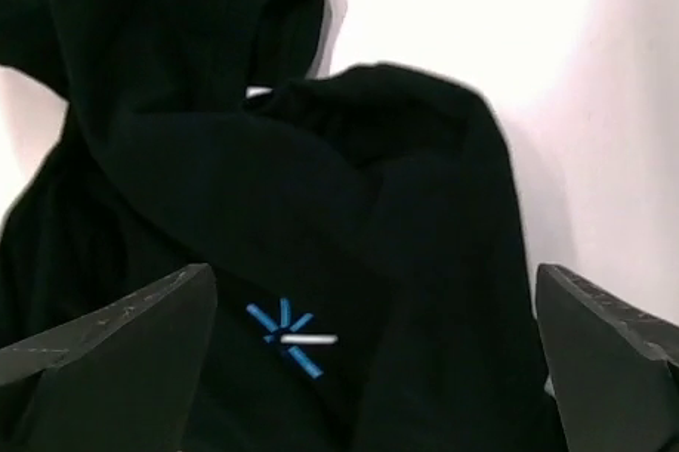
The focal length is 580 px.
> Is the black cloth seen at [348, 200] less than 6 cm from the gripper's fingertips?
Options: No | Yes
No
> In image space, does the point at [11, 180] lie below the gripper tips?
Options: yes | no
no
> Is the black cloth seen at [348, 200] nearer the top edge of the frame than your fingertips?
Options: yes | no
yes
